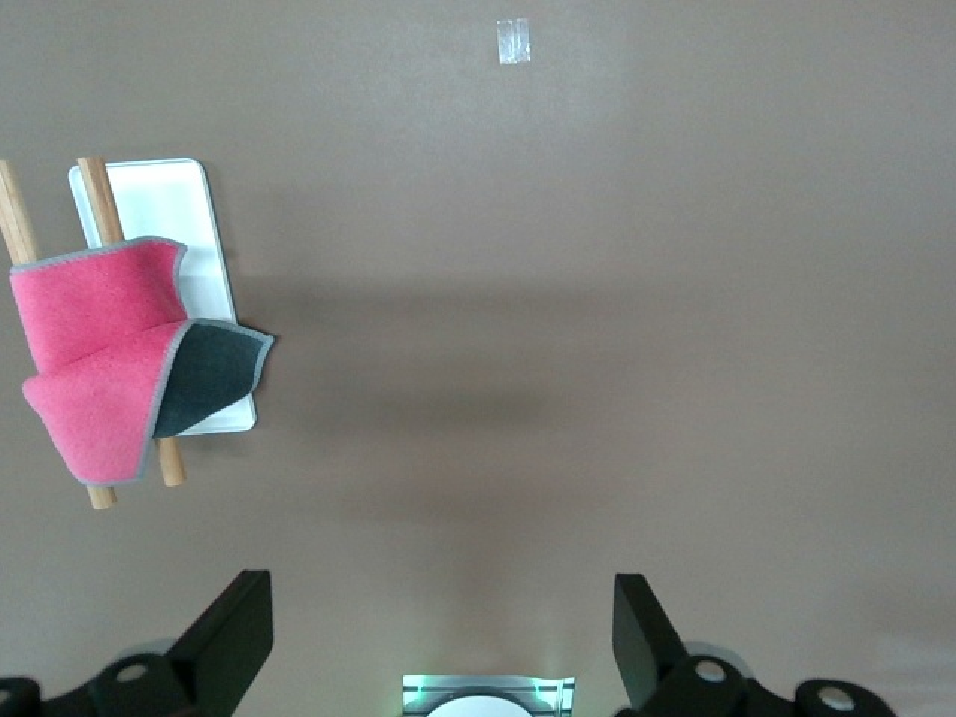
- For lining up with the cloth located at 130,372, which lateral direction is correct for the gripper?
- left
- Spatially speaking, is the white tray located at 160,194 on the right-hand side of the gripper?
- no
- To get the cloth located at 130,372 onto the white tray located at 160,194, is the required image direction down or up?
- up
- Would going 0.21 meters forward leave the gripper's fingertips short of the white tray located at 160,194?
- yes
